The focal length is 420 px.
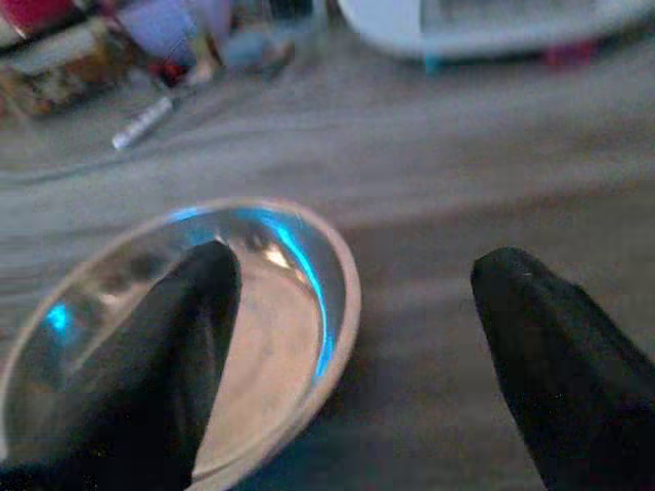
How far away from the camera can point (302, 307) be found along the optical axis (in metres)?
0.17

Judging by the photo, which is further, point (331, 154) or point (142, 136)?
point (142, 136)

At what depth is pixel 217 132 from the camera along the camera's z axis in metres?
0.31

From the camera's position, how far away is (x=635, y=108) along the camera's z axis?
0.22 meters

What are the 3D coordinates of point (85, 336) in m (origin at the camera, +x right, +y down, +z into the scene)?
(-0.109, 0.043, 0.185)

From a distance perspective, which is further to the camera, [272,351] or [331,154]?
[331,154]

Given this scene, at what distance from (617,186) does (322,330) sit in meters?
0.14

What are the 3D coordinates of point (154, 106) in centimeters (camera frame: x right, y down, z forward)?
(-15.5, -12.0, 37.0)

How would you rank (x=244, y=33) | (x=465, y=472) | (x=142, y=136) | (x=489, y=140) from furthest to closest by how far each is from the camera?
1. (x=244, y=33)
2. (x=142, y=136)
3. (x=489, y=140)
4. (x=465, y=472)

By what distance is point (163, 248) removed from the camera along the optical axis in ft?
0.69

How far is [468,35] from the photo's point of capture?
0.28m

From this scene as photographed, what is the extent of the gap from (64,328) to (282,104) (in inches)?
8.27

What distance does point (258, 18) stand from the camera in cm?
44.5

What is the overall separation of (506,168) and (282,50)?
0.27m

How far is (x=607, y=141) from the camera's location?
20.4 centimetres

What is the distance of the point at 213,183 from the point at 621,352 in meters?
0.23

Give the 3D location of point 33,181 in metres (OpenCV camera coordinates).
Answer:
(-0.226, -0.045, 0.317)

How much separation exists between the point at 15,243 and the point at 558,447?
299 mm

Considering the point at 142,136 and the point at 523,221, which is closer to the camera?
the point at 523,221

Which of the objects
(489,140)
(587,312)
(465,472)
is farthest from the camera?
(489,140)

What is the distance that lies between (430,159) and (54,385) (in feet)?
0.68

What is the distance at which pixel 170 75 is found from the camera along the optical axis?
16.33 inches

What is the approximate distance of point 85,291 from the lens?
199 mm
